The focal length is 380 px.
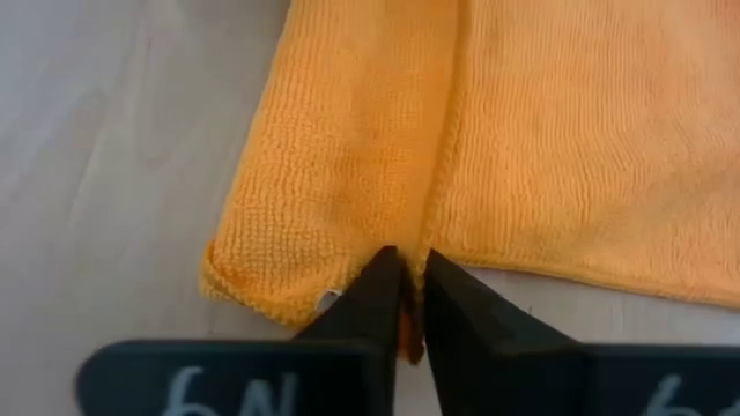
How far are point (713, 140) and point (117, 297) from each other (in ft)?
0.76

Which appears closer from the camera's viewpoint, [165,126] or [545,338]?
[545,338]

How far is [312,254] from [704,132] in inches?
6.85

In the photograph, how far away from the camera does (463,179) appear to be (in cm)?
12.6

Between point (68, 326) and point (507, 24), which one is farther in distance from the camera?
point (507, 24)

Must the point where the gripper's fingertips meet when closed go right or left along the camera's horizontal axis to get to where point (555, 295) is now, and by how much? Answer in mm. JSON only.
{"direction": "right", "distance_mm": 55}

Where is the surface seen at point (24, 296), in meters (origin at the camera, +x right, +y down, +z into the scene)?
(-0.098, 0.024, 0.104)

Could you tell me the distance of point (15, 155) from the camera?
4.40 inches

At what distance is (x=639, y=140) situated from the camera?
14.9cm

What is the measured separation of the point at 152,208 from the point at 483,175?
108mm

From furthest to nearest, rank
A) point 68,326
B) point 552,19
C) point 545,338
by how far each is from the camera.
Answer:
point 552,19 > point 68,326 > point 545,338

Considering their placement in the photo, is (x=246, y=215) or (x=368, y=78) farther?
(x=368, y=78)

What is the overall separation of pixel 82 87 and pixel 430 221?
120 millimetres

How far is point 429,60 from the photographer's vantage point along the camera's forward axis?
138mm

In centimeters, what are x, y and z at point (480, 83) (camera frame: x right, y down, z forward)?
(4.0, -4.6, 13.9)

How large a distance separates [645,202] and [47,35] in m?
0.22

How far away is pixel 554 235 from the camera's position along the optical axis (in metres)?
0.13

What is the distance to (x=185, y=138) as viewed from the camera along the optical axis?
0.12 meters

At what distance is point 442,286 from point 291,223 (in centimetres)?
4.8

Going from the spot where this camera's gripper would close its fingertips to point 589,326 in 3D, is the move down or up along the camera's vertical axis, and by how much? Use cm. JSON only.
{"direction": "down", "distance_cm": 2.4}

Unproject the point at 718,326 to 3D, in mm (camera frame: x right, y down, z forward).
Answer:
(137, 46, 148)

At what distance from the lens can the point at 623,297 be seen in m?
0.14

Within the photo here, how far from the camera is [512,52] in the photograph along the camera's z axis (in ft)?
0.48

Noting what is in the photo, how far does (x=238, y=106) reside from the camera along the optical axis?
12.9 centimetres

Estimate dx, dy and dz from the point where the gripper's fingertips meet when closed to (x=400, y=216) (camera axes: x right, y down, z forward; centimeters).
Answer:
(-0.2, -1.6, 1.0)

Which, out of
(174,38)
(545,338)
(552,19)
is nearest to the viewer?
(545,338)

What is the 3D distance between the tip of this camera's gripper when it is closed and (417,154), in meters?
0.04
